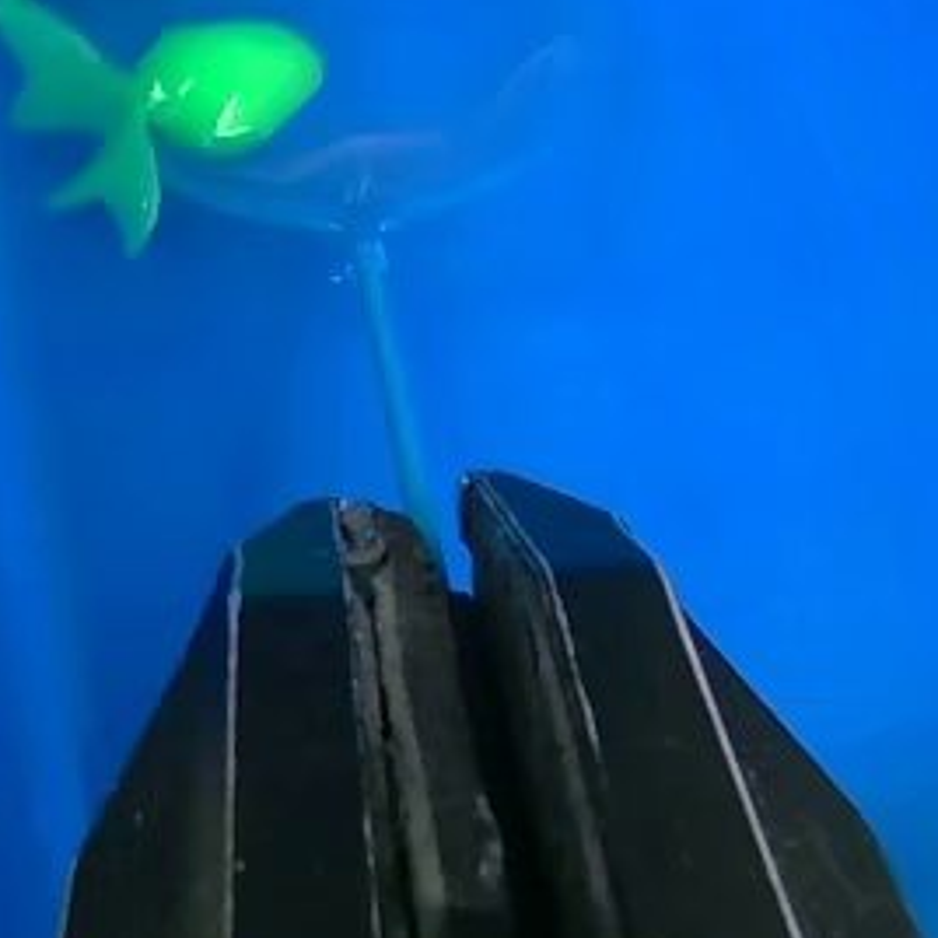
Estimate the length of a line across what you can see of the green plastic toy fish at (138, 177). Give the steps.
Real size ≈ 2.4 cm
Endpoints: (131, 254), (150, 51)
Apparent size = √((150 − 131)² + (254 − 51)²) = 204 px
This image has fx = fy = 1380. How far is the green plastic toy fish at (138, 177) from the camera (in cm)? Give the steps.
Depth = focal length × real size / apparent size = 1380 × 2.4 / 204 = 16.2 cm
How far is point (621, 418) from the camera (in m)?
0.170
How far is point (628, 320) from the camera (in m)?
0.176
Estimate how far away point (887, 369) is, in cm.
18.1
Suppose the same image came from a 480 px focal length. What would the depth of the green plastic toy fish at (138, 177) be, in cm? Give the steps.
Depth = focal length × real size / apparent size = 480 × 2.4 / 204 = 5.6 cm
